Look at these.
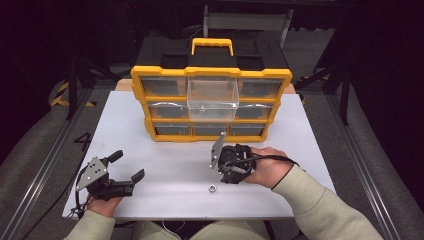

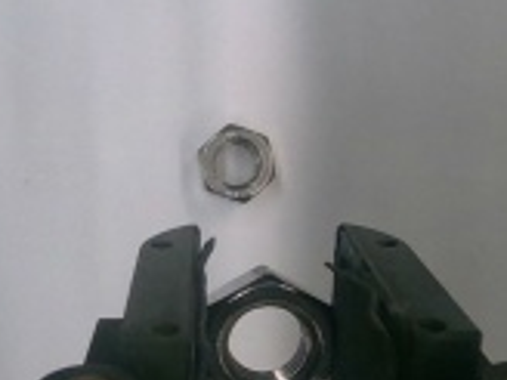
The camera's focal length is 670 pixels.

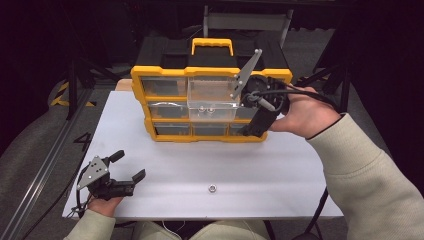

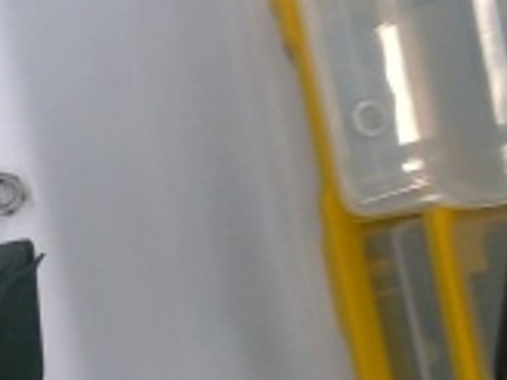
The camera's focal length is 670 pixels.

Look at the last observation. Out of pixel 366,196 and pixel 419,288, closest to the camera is pixel 419,288.
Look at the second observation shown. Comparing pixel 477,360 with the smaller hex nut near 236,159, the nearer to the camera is pixel 477,360.
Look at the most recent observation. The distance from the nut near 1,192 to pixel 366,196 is 7.5in.
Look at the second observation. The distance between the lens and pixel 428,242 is 8.4in.
